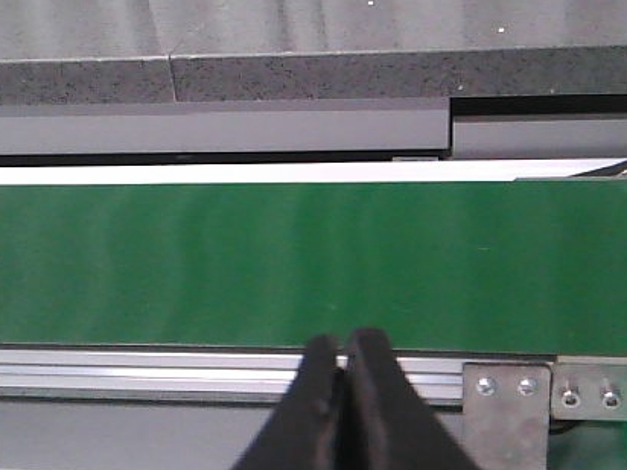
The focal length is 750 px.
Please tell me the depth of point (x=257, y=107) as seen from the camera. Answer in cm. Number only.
61.3

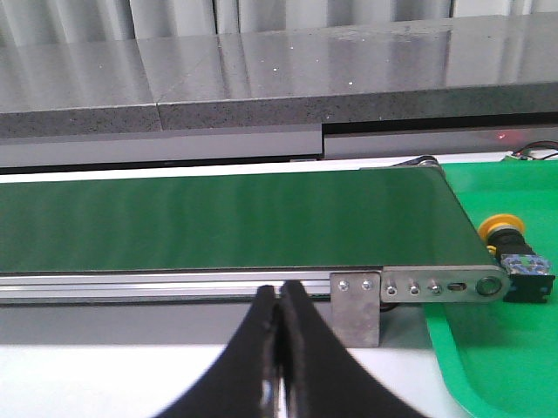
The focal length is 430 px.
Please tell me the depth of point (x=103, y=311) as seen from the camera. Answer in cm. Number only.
37.5

